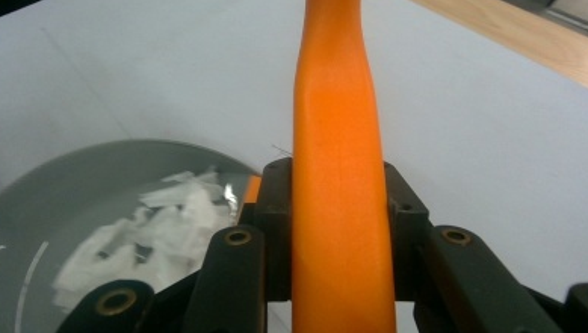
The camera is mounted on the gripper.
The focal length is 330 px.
<question>Is distance camera to the spot at pixel (185, 250) smaller than 10 cm?</question>
<answer>Nope</answer>
<question>which one is more distant the spot at pixel (322, 261) or the spot at pixel (256, 14)</question>
<answer>spot at pixel (256, 14)</answer>
<question>Length of the straight line joining the spot at pixel (322, 261) and the spot at pixel (173, 108) (centimetres)? Roughly is fine.</question>
<answer>23</answer>
<question>Please report the distance between the lens and the spot at pixel (173, 108). Measure in centimetres. Roughly is fine.</question>
<answer>27</answer>
<question>Using depth, how far is the spot at pixel (399, 144) from the spot at pixel (27, 292) (centimetres)? Roughly is fine.</question>
<answer>26</answer>
<question>The spot at pixel (399, 144) or the spot at pixel (420, 268): which one is nearer the camera?</question>
<answer>spot at pixel (420, 268)</answer>
<question>How distant is the spot at pixel (420, 268) from the spot at pixel (256, 14) (centimetres)? Roughly is fine.</question>
<answer>31</answer>
<question>what is distance of the spot at pixel (27, 292) to the camera
Measure in centimetres. Roughly is fine.</question>
<answer>20</answer>
